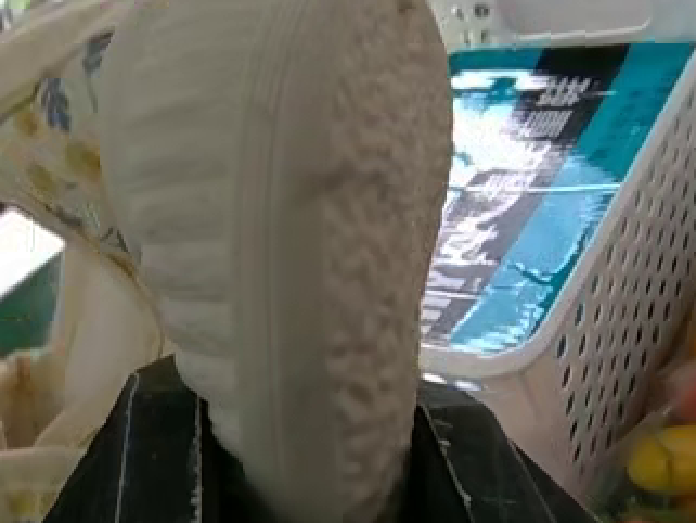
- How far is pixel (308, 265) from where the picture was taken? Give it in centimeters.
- Pixel (308, 265) sits about 6.3 cm away.
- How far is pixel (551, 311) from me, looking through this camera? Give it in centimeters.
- It's about 27.7 cm away.
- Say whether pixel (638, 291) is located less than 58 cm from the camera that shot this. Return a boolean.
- True
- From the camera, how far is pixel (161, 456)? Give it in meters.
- It's about 0.063 m away.
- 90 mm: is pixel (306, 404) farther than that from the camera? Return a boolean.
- False
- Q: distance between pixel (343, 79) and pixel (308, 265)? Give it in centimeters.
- They're about 1.4 cm apart.
